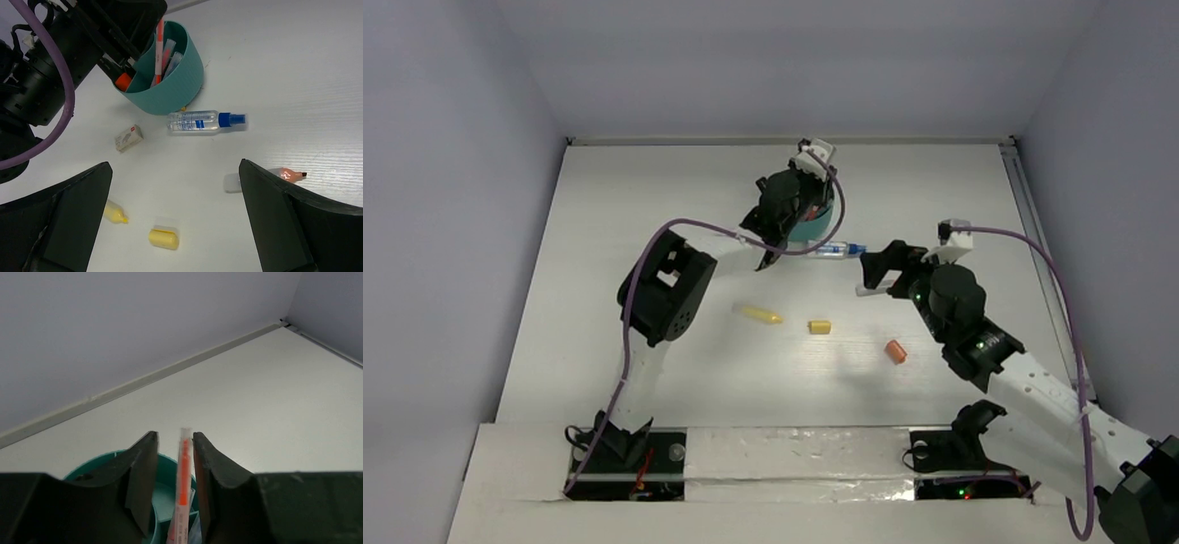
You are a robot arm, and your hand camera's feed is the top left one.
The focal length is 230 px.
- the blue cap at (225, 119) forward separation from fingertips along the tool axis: 155 millimeters
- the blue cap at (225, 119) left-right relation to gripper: right
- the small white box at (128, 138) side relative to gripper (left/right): left
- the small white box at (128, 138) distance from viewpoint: 417 millimeters
